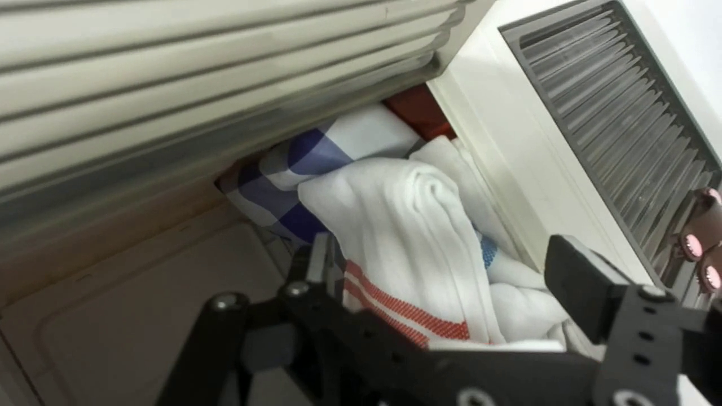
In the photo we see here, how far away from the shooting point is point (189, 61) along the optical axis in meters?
0.10

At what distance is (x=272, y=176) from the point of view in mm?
290

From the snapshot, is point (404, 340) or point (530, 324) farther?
point (530, 324)

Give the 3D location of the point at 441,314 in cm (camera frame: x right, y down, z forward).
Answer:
(3.7, 5.0, 18.8)

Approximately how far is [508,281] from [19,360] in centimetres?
35.9

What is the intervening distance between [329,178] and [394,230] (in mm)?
55

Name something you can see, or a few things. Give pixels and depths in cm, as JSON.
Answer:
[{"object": "towel", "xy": [390, 225], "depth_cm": 20.6}]

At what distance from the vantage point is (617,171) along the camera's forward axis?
10.29 inches

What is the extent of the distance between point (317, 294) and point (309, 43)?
0.08 meters

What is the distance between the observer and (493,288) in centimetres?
19.4

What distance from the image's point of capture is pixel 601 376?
0.253ft

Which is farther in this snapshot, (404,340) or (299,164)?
(299,164)

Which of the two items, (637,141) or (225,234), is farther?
(225,234)

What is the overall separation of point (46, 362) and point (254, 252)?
0.19m

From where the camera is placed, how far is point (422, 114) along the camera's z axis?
243 millimetres

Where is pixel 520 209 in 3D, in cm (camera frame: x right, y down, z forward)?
(7.9, 0.3, 20.6)

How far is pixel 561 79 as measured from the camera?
0.26m

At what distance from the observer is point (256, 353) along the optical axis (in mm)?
109
